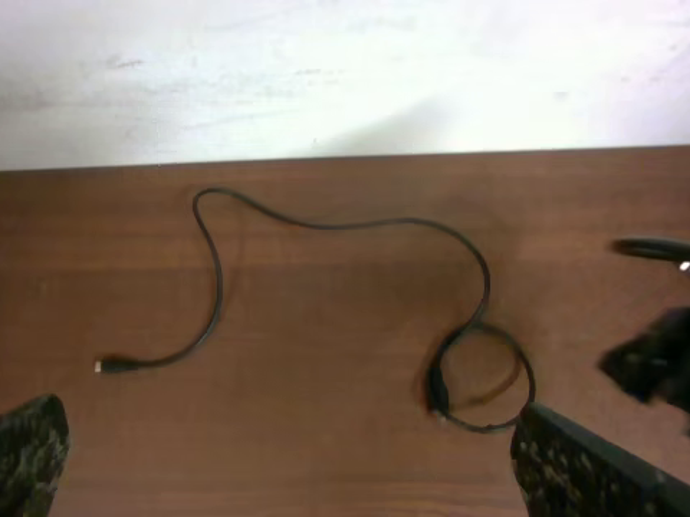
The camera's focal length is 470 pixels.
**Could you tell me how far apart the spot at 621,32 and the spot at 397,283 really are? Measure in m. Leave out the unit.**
0.321

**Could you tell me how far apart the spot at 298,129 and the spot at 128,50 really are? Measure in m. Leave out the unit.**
0.205

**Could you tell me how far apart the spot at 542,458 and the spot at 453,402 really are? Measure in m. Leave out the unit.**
0.422

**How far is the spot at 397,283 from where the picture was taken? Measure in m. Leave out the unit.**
0.543

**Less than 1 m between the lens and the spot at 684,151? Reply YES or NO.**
YES

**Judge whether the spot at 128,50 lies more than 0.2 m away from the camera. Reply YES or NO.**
YES

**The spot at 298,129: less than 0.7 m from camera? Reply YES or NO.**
YES

